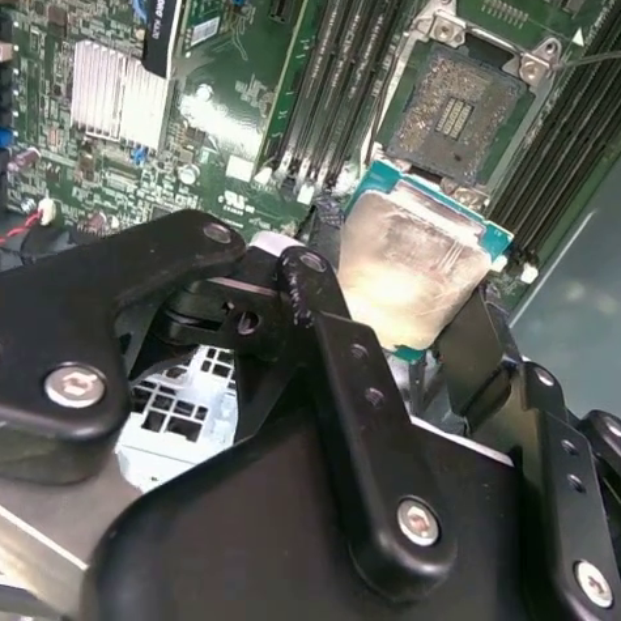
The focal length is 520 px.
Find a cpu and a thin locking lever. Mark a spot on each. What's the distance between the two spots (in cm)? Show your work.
Cpu: at (411, 262), depth: about 14.2 cm
Thin locking lever: at (620, 52), depth: about 24.1 cm
Offset in the image plane: about 15.1 cm
Depth offset = 24.1 - 14.2 = 9.9 cm
Total distance = sqrt(offset in the image plane^2 + depth offset^2) = sqrt(15.1^2 + 9.9^2) = 18.1 cm
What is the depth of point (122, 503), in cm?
6.0
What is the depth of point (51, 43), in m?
0.246
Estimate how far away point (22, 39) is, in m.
0.246
